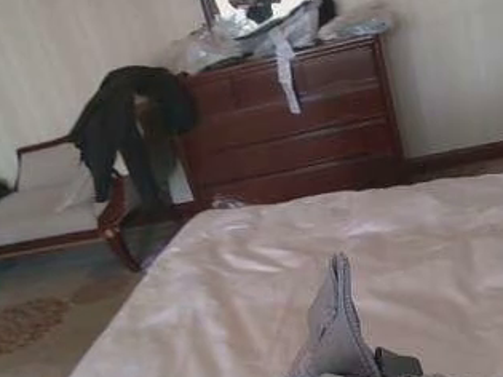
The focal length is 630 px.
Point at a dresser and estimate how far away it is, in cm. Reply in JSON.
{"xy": [253, 150], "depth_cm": 327.8}
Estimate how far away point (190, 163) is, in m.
3.359
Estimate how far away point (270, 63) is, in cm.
307.8
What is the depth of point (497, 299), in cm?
110.1
